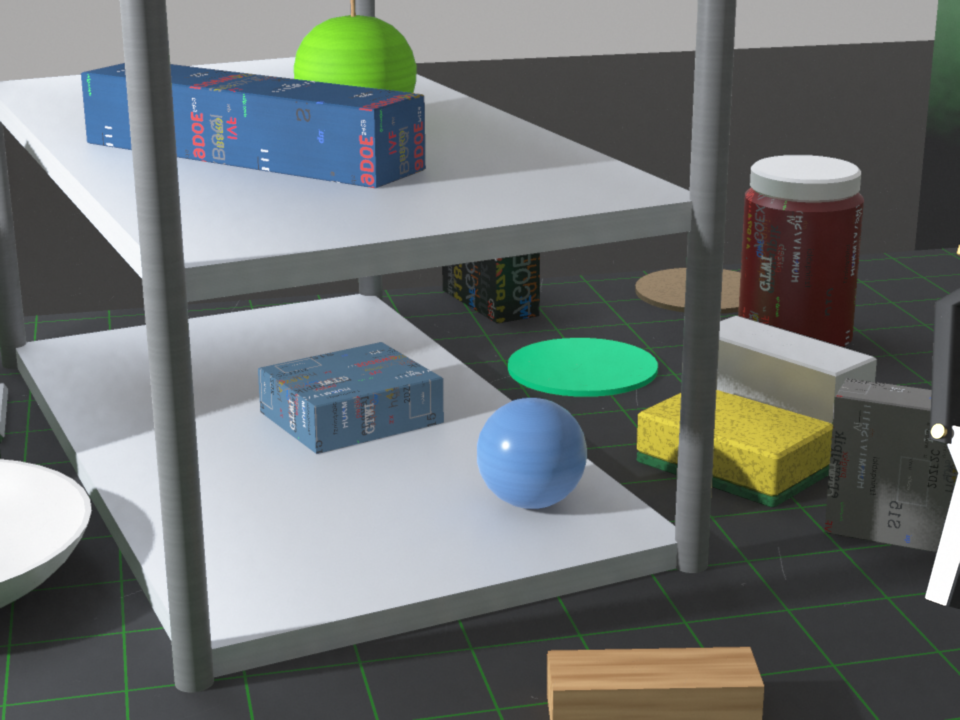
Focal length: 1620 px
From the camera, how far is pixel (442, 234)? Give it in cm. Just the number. 69.0
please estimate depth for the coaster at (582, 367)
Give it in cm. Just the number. 105.6
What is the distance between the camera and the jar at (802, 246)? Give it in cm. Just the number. 104.9
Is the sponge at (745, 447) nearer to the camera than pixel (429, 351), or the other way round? sponge at (745, 447)
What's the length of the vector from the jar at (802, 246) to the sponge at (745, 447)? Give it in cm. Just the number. 22.6
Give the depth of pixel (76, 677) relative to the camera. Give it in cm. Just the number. 71.2
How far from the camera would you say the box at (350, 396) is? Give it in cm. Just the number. 90.5
